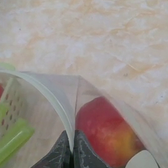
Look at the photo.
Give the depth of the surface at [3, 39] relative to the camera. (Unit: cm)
~51.3 cm

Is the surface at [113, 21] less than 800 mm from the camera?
yes

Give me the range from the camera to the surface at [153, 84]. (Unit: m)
~0.405 m

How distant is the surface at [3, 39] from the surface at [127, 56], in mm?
~239 mm

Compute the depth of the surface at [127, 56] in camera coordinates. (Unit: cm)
~44.3 cm

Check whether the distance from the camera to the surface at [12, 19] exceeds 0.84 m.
no

